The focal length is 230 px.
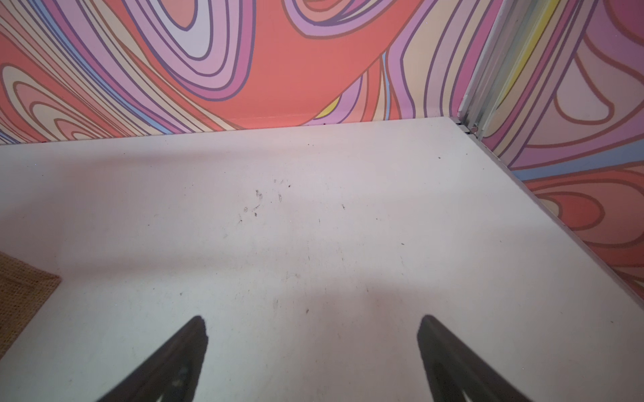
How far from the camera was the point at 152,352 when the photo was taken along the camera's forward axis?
6.27 inches

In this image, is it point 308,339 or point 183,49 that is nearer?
point 308,339

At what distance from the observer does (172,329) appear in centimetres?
16.9

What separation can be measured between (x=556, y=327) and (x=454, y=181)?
156mm

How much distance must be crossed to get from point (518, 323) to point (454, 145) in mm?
236

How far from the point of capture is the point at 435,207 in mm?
247

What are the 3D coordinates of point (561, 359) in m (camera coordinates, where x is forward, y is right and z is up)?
(0.150, 0.166, -0.099)

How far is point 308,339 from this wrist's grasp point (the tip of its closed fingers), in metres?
0.080

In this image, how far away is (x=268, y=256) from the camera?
0.693 ft

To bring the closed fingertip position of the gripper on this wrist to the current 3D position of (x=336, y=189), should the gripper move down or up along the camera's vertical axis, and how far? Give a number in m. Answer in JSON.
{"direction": "up", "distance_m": 0.064}

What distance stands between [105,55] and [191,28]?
0.473 ft

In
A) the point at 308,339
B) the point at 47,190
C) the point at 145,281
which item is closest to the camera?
the point at 308,339

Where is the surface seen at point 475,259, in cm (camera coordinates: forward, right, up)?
(20.2, 14.6, -5.0)

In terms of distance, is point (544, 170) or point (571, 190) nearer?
point (571, 190)

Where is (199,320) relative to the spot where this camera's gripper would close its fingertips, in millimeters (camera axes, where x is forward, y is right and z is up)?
(-4, -47, 5)

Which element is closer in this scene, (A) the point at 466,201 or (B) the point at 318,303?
(B) the point at 318,303

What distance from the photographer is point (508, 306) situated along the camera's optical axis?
0.175 metres

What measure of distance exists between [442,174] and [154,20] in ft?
1.468

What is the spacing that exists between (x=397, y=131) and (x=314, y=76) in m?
0.160

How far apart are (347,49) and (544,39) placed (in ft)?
0.819

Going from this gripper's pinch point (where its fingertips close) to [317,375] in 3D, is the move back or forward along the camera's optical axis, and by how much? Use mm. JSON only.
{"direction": "forward", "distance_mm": 52}

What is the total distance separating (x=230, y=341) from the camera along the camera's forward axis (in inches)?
6.39

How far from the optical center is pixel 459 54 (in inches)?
14.08

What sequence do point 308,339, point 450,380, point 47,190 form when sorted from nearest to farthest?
1. point 450,380
2. point 308,339
3. point 47,190

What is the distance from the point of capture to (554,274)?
191 millimetres

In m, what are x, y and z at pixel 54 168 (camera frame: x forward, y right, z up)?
(0.325, -0.374, 0.044)

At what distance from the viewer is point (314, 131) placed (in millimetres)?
376
